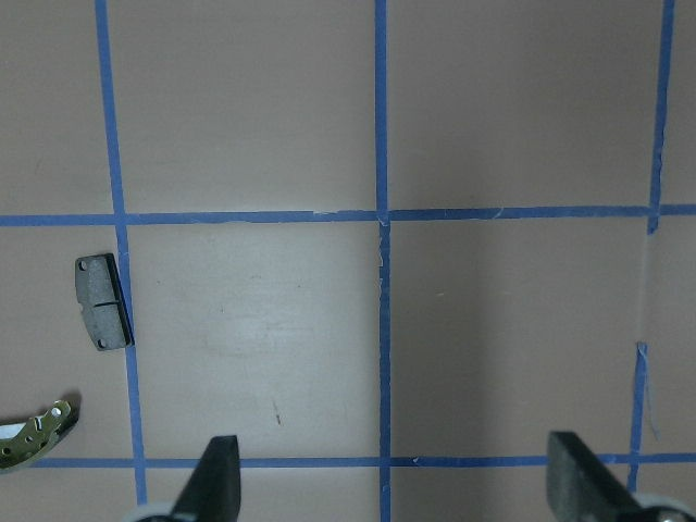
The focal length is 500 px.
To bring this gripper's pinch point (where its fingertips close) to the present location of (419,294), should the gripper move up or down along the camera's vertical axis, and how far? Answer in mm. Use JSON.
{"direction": "up", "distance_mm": 29}

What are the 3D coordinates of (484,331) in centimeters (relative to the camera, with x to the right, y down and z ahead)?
(12.5, 6.4, 47.0)

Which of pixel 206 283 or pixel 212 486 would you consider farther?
pixel 206 283

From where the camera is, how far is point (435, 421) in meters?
0.484

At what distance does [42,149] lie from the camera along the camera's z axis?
45.2 centimetres

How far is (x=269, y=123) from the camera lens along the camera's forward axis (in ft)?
1.463

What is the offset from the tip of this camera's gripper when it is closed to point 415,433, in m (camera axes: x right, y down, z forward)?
(0.050, 0.107, 0.326)

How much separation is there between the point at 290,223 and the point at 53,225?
0.218 meters

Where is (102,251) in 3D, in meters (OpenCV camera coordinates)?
(-0.229, -0.010, 0.465)

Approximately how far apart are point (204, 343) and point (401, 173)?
24.2 cm

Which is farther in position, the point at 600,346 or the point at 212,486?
the point at 600,346

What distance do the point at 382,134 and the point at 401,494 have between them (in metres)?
0.346

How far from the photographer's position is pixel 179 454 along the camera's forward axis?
1.619ft

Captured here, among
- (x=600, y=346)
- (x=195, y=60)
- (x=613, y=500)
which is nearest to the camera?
(x=613, y=500)

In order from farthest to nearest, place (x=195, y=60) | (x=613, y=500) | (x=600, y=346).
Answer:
(x=600, y=346)
(x=195, y=60)
(x=613, y=500)

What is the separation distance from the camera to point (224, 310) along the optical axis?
471 millimetres

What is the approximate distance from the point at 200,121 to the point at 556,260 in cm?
34.3

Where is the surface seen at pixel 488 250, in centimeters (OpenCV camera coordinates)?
(12.6, -1.1, 45.9)

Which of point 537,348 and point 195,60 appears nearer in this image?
point 195,60

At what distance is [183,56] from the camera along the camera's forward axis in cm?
43.8

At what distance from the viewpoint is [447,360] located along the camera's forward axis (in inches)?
18.71

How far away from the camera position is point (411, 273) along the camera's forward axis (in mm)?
464

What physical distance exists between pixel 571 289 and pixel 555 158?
4.75 inches

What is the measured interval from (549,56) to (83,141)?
1.368 feet

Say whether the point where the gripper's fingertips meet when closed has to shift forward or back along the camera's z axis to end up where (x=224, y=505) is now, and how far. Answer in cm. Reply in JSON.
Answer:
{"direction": "back", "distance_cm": 3.2}

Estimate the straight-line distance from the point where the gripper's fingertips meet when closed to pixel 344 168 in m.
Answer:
0.324

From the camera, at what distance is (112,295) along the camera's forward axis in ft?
1.511
